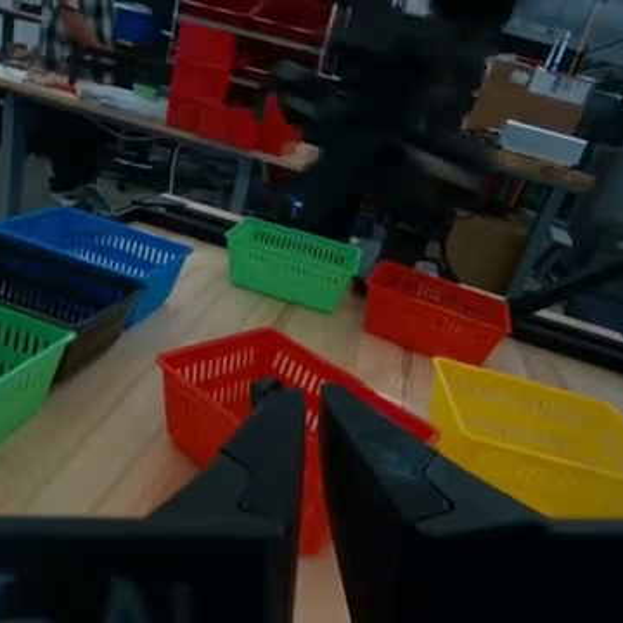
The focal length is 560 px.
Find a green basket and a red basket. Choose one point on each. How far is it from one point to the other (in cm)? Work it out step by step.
Green basket: at (300, 267), depth ≈ 65.0 cm
Red basket: at (433, 317), depth ≈ 60.8 cm
Offset in the image plane ≈ 15.3 cm
Depth offset = 65.0 − 60.8 = 4.2 cm
Distance = √(offset in the image plane² + depth offset²) = √(15.3² + 4.2²) = 15.9 cm
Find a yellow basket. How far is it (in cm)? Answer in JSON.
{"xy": [592, 478], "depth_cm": 36.8}
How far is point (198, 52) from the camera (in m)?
2.113
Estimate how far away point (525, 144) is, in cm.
217.2
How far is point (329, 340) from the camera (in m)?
0.597
